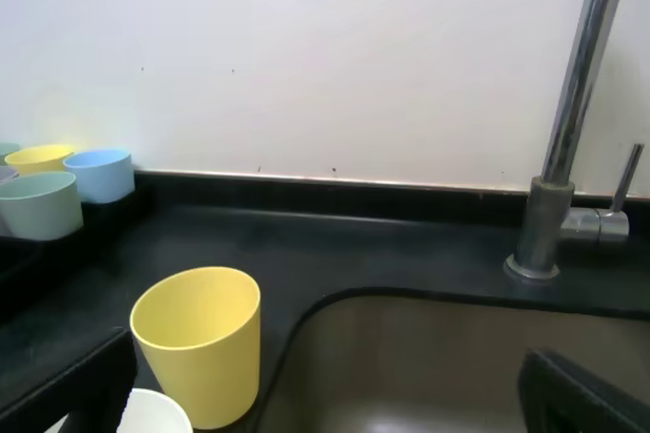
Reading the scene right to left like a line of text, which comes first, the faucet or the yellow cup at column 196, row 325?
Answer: the faucet
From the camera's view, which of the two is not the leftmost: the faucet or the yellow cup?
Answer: the faucet
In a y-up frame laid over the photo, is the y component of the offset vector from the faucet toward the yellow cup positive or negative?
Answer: negative
